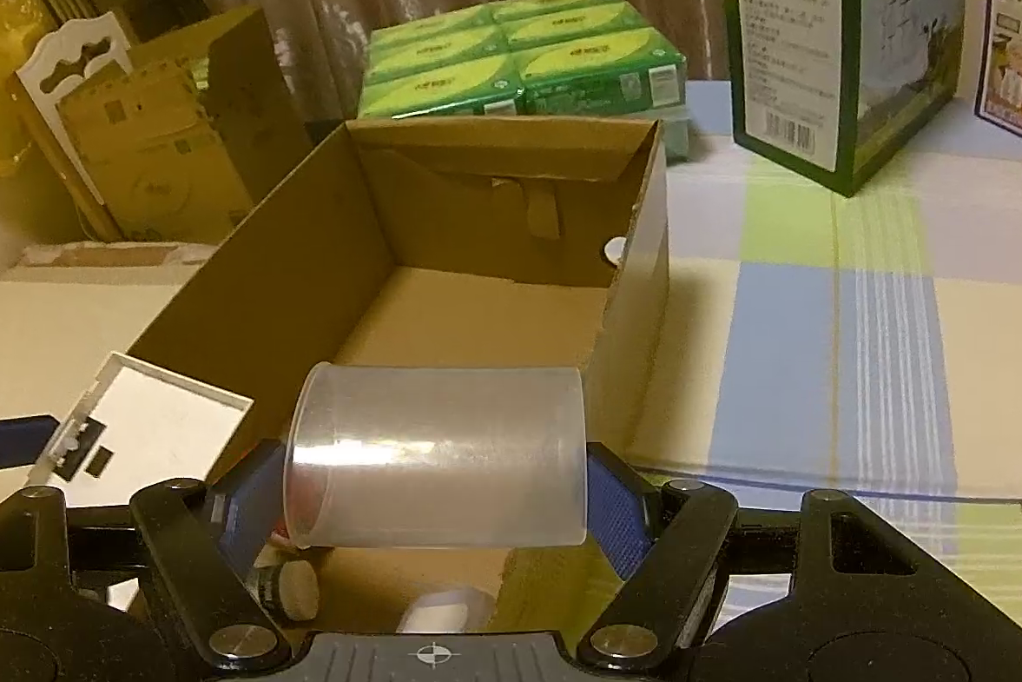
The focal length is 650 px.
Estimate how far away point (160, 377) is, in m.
0.236
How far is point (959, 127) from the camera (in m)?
0.454
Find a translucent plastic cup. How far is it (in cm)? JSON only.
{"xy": [435, 462], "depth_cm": 13.1}
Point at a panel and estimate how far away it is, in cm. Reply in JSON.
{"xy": [157, 419], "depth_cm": 22.4}
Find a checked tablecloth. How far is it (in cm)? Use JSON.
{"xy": [869, 323], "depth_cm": 34.5}
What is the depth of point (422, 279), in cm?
48.2
